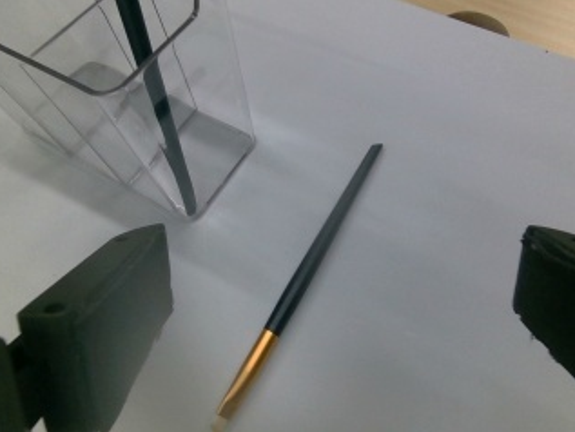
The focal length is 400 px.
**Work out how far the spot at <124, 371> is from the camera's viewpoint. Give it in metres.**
0.074 metres

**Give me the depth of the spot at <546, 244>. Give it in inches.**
3.2 inches

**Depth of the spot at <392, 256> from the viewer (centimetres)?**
17.6 centimetres

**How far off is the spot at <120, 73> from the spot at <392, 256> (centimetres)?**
14.1 centimetres

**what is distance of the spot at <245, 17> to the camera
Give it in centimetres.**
25.7 centimetres

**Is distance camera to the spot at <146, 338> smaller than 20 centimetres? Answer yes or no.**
yes

